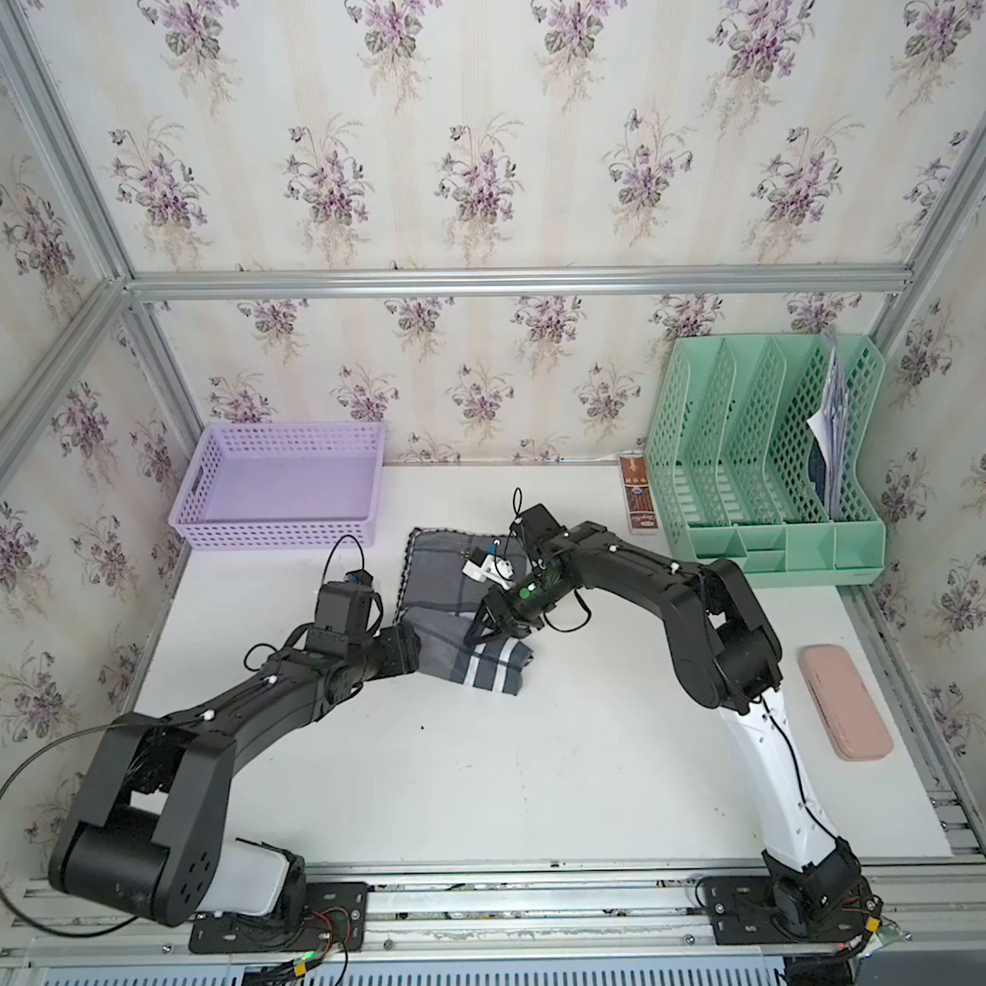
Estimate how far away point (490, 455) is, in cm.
126.4
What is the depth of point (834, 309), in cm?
104.0
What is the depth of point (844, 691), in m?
0.914
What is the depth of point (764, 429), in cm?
109.1
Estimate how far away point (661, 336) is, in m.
1.079
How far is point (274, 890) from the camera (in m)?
0.631
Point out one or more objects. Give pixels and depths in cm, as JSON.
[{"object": "green plastic file organizer", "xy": [763, 451], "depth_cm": 109.7}, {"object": "purple perforated plastic basket", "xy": [241, 479], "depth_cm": 122.3}, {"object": "pink flat case", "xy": [858, 732], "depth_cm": 87.4}, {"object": "white papers in organizer", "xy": [828, 425], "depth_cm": 93.1}]
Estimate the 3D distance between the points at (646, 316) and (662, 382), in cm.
12.4
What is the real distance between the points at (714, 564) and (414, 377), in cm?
67.5
